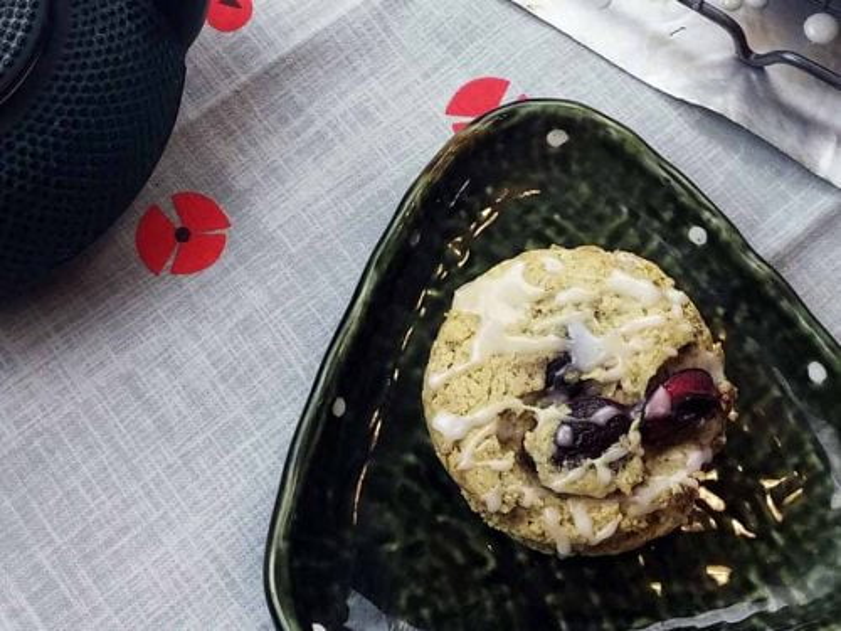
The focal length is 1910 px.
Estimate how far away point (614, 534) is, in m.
0.445
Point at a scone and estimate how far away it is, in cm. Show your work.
Pixel: (576, 399)
Edge pixels: (505, 261), (650, 537)
Apparent span = sqrt((650 - 505)^2 + (537 - 261)^2) = 312 px
Actual span ≈ 7.3 cm
Depth = focal length * actual span / apparent span = 1910 * 7.3 / 312 = 44.7 cm
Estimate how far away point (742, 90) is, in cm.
51.1
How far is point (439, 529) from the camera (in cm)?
46.4
